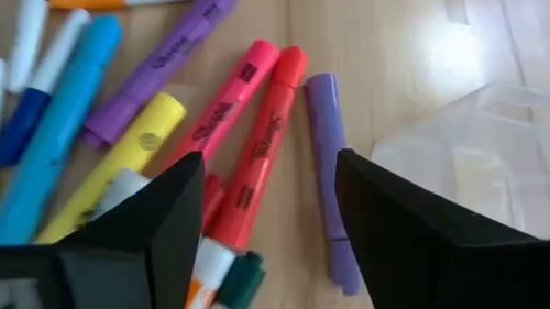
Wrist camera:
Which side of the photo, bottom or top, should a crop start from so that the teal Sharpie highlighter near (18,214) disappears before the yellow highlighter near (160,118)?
Bottom.

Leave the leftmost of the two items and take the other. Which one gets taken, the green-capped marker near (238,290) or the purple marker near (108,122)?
The green-capped marker.

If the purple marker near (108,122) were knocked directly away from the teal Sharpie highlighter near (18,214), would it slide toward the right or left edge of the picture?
Right.

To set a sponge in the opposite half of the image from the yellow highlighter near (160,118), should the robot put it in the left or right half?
Right.

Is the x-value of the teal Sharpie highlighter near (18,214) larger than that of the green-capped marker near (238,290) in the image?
No.

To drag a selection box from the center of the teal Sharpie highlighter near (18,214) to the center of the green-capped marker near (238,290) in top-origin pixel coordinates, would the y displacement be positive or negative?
Positive.

